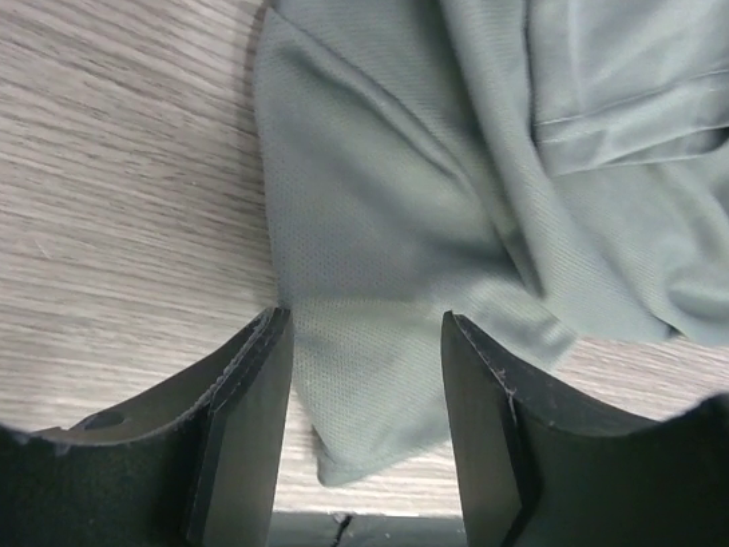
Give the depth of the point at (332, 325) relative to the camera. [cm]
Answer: 17.1 centimeters
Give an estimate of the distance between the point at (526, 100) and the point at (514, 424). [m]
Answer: 0.126 meters
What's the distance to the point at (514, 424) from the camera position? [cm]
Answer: 7.8 centimeters
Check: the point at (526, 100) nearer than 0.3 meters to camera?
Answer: Yes
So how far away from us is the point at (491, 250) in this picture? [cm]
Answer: 18.8 centimeters
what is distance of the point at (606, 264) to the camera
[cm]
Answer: 19.2 centimeters
